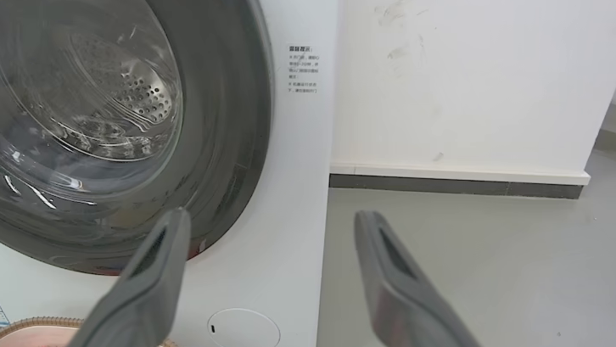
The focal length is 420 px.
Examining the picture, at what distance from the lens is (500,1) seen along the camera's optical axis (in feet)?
3.080

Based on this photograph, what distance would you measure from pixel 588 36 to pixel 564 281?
532mm

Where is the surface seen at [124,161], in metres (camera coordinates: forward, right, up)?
(0.522, -0.238, 0.016)

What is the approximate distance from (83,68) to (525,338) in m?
0.819

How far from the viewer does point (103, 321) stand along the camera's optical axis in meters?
0.071

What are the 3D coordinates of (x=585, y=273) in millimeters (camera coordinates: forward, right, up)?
(910, 575, -210)

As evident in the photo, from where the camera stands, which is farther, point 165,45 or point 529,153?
point 529,153

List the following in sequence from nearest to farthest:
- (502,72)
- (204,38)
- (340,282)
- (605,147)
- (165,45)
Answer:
(204,38)
(165,45)
(340,282)
(502,72)
(605,147)

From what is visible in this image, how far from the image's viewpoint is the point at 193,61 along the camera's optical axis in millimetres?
389

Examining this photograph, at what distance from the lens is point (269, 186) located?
48.8 cm

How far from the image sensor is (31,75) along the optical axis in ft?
1.572

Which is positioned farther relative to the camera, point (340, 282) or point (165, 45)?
point (340, 282)

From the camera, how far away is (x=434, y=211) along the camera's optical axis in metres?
1.094

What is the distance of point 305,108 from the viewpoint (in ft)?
1.436

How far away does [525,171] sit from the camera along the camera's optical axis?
1134mm

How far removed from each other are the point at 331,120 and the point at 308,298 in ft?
0.875

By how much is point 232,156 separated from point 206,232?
0.104 metres

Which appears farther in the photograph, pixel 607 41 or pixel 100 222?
pixel 607 41

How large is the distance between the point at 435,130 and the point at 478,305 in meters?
0.445

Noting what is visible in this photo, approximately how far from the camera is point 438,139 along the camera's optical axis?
1.095m

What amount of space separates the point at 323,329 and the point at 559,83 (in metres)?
0.784

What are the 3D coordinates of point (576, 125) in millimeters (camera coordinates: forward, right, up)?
(1078, 646, 114)

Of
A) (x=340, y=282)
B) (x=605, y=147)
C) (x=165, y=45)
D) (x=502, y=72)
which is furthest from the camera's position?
(x=605, y=147)
